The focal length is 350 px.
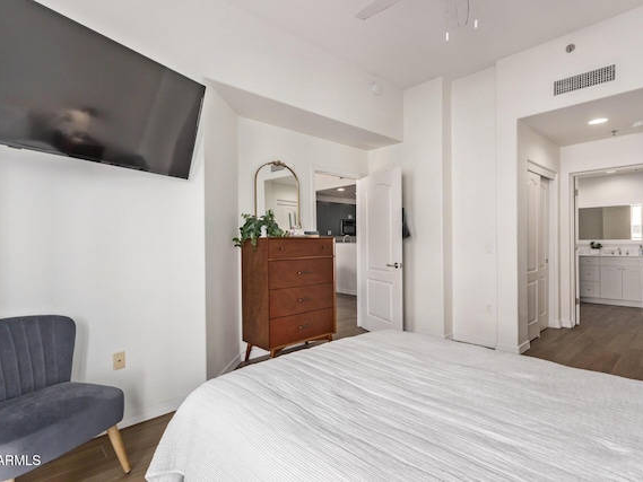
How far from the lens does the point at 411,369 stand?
151cm

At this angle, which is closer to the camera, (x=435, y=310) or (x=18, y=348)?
(x=18, y=348)

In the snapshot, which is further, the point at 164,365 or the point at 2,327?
the point at 164,365

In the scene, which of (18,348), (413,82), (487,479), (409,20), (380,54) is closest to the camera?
(487,479)

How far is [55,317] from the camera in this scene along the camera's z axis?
1.86 m

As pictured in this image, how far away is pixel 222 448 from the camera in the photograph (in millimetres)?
1086

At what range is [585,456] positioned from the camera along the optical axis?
881 millimetres

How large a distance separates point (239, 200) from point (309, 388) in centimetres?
240

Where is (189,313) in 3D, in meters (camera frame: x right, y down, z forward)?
(-0.95, 0.52, 2.53)

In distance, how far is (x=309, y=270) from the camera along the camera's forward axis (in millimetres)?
3256

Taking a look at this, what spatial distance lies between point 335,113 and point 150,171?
194 cm

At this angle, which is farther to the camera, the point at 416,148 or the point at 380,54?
the point at 416,148

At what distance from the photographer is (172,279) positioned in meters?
2.44

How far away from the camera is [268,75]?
2.92 metres

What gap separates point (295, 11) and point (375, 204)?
87.8 inches

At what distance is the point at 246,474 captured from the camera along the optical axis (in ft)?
3.17

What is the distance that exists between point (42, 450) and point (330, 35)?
11.1 ft

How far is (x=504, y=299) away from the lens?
11.7 ft

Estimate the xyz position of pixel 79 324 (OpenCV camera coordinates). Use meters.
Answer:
(-1.40, 0.48, 2.04)

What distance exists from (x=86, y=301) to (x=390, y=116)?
11.4 ft

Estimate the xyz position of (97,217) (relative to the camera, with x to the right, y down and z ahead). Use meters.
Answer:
(-1.34, -0.14, 2.10)

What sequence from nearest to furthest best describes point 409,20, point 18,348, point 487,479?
point 487,479 < point 18,348 < point 409,20

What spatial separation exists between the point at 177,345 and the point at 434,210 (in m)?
2.98
